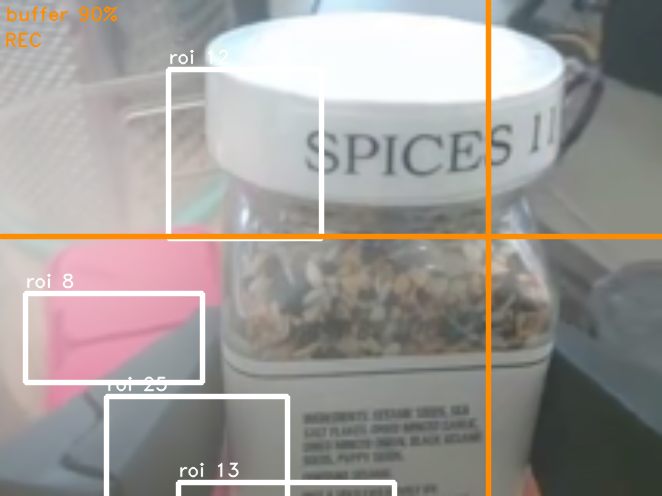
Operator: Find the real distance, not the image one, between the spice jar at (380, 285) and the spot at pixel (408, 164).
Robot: 15 mm
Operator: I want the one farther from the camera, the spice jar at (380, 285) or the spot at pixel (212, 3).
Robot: the spot at pixel (212, 3)
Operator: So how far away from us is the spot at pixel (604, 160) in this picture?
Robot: 1970 mm
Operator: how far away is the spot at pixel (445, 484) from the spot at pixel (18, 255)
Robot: 261 mm
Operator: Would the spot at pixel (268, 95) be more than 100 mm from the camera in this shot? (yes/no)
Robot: no
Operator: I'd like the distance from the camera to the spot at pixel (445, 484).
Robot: 91 mm
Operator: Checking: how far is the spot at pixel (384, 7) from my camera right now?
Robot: 2702 mm
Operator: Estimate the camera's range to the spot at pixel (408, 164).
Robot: 70 mm
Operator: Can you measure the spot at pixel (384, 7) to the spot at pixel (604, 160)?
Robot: 1154 mm
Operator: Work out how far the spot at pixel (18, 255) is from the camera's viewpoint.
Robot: 302 mm
